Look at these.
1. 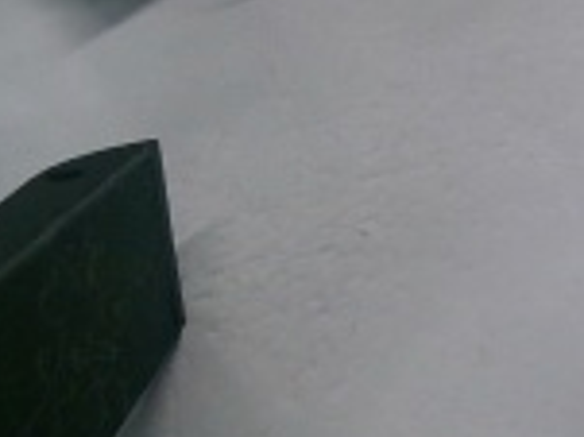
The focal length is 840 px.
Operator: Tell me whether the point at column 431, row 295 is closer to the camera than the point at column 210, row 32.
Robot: yes
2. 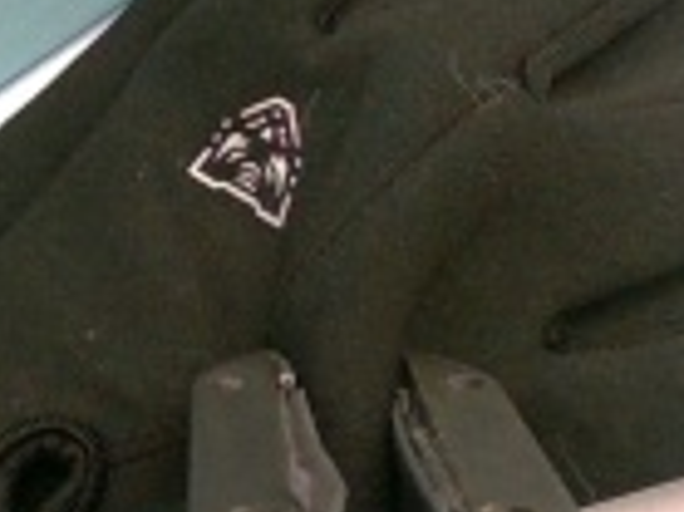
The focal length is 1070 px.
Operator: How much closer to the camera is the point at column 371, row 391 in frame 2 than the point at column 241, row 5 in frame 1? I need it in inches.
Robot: 1.0 inches
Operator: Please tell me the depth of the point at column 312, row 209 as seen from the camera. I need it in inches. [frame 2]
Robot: around 4.4 inches
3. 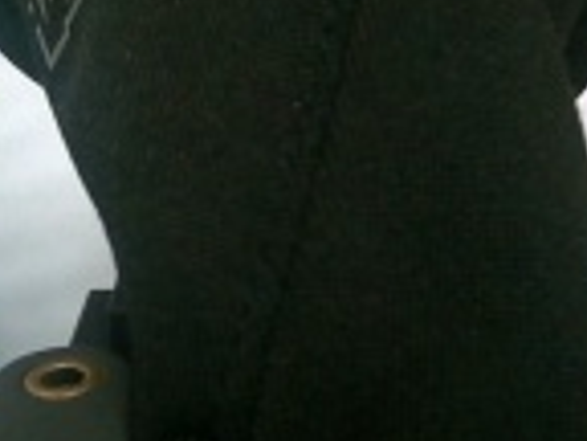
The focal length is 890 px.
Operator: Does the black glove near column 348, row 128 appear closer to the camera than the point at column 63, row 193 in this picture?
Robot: yes
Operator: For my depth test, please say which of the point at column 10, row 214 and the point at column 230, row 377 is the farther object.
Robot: the point at column 10, row 214
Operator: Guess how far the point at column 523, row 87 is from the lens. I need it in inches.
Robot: around 2.8 inches
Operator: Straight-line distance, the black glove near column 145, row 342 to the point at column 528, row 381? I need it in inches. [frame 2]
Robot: around 1.5 inches
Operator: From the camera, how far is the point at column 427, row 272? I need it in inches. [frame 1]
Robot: around 4.0 inches
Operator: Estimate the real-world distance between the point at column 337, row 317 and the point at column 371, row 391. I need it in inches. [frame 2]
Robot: around 0.3 inches
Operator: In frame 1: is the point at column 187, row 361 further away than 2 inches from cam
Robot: yes
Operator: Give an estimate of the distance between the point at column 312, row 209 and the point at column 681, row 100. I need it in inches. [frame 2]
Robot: around 1.7 inches
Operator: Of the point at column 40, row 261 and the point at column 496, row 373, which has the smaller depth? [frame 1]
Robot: the point at column 40, row 261
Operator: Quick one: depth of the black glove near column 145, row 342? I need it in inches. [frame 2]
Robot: around 4.1 inches
